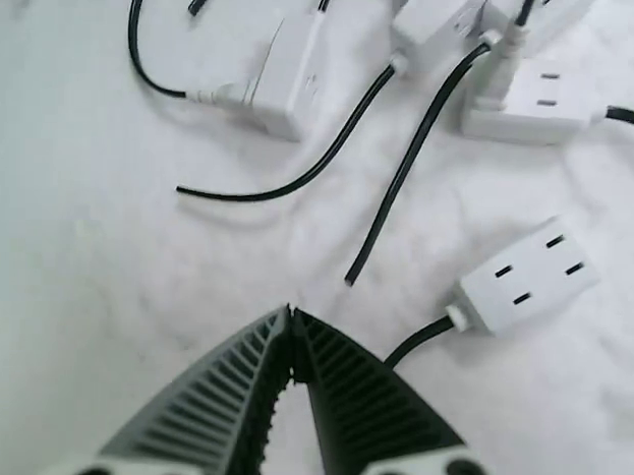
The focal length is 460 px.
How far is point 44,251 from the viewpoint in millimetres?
235

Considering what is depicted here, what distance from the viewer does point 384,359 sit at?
193 mm

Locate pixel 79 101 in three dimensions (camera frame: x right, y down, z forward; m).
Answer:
(-0.130, -0.075, 0.253)

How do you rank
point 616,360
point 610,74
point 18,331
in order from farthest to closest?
1. point 18,331
2. point 610,74
3. point 616,360

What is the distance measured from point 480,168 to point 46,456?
23.5cm

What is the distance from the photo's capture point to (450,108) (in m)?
0.212

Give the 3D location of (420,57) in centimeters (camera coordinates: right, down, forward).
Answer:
(4.5, -7.8, 20.0)

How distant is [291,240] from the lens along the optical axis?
0.212 meters

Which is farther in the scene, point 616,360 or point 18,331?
point 18,331

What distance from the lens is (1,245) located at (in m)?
0.241

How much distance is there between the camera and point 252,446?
85 mm

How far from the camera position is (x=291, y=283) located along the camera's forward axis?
0.208 m

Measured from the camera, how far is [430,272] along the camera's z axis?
0.649 feet

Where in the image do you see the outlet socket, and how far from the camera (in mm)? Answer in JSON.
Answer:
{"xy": [527, 280], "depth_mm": 170}

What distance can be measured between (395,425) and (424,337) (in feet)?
0.347

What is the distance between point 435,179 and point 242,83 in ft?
0.316

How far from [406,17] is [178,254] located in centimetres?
14.8

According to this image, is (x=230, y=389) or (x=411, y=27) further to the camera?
(x=411, y=27)
